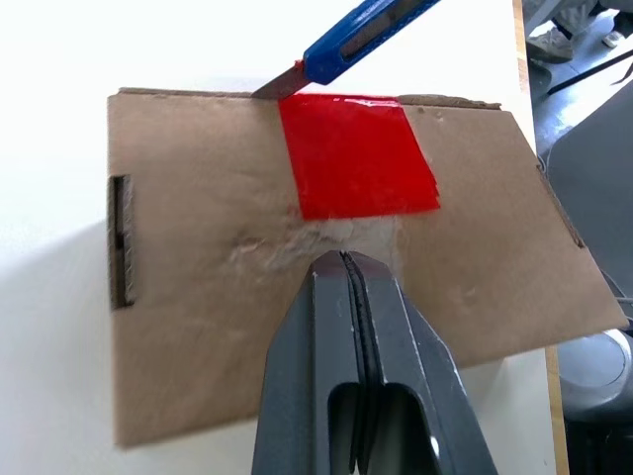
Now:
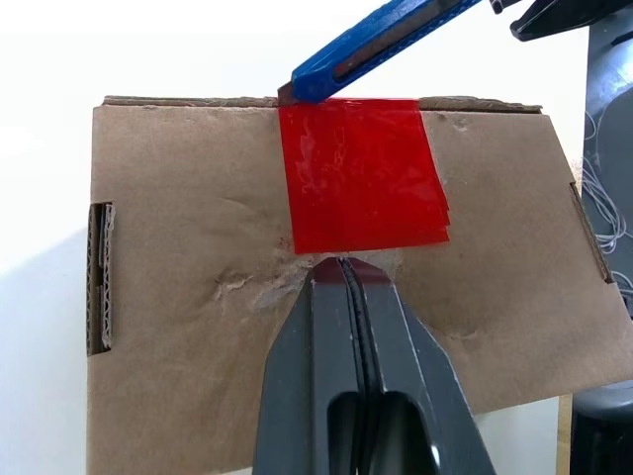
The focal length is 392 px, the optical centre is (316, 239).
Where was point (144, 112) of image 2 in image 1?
[156, 100]
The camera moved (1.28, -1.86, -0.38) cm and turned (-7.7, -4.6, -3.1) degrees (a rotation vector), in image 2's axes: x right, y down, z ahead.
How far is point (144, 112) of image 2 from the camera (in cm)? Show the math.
In image 1: (156, 100)
Lens distortion: small
With the camera's turn undone = (156, 100) rotated by (7.7, 4.6, 3.1) degrees = (193, 34)
Shift in y = 34 − 112 = -78 px
Pixels from centre = 34 − 239 = -205 px
Depth = (focal length × move down − pixels from centre × move ahead) / shift = (392 × (-1.86) − (-205) × (-0.38)) / (-78) = (-729.12 − 77.9) / (-78) = -807.02 / (-78) = 10.3 cm
